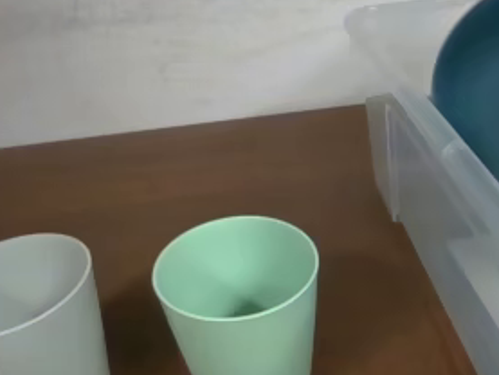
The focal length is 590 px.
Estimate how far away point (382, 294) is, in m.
0.368
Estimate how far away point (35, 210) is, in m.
0.502
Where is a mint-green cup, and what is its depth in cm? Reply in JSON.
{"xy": [238, 267], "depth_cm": 31.5}
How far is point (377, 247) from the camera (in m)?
0.411
